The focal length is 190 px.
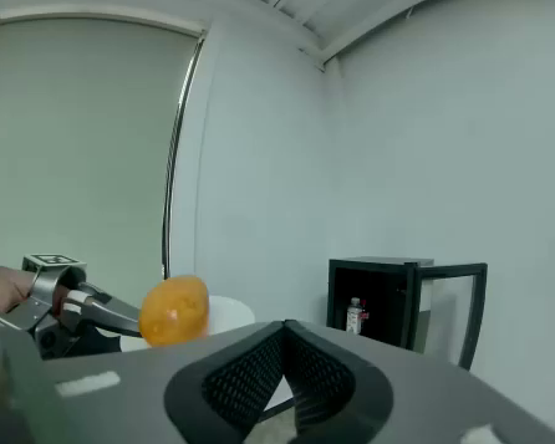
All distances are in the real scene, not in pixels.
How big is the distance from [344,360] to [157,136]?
1.031 meters

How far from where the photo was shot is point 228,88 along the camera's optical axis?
0.920 meters

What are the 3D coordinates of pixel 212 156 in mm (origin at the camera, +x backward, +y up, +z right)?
(-848, 312, -308)

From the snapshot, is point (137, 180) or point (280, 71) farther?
point (280, 71)

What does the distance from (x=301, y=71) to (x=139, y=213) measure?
1481mm

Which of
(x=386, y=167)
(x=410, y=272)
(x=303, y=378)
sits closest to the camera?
(x=303, y=378)

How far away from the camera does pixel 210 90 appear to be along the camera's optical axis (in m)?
0.863

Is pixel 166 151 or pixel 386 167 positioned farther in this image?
pixel 386 167

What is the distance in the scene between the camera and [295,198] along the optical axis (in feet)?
3.592

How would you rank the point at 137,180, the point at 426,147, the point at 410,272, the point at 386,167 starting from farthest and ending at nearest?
1. the point at 386,167
2. the point at 426,147
3. the point at 137,180
4. the point at 410,272

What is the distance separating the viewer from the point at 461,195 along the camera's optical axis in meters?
0.687

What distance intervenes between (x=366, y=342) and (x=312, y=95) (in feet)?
5.301

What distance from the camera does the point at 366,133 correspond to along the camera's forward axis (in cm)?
114.5

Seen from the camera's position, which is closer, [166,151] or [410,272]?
[410,272]

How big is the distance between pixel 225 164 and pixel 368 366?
3.070ft

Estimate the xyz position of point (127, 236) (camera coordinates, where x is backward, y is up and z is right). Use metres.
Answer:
(-0.685, -0.055, -0.638)

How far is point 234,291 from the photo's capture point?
0.839 m

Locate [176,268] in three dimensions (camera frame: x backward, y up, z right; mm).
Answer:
(-706, -183, -415)

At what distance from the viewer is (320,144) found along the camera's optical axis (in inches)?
49.96

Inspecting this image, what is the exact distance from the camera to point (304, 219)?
1.116 metres

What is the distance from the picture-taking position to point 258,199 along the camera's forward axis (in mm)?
959

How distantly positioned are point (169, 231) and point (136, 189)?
251 mm

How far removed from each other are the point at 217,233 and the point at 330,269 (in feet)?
1.759
